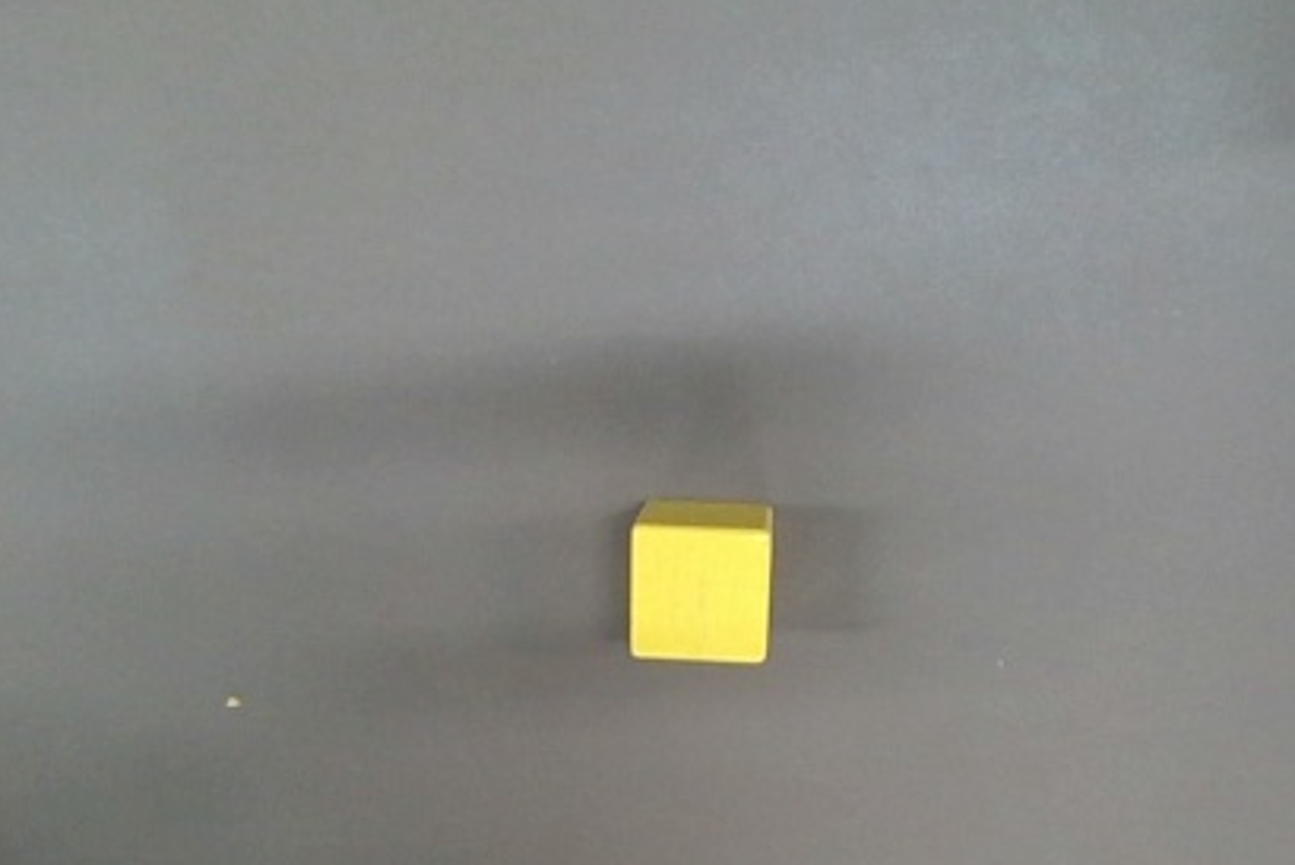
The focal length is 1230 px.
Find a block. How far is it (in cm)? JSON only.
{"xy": [701, 581], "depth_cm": 43.7}
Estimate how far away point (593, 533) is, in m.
0.480
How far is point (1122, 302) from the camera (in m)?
0.456
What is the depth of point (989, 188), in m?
0.445
